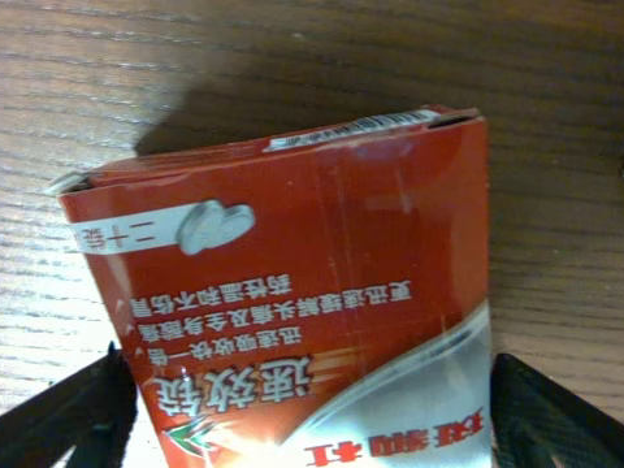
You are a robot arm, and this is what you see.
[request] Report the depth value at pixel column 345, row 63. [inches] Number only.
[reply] 3.6
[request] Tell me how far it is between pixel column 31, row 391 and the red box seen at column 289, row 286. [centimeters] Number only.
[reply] 9.8
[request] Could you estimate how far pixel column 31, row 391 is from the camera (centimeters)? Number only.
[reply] 12.0
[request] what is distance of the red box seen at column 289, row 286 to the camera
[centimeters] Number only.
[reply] 7.0
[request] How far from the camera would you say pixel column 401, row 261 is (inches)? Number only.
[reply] 2.8
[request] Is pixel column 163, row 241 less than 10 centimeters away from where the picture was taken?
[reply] Yes.
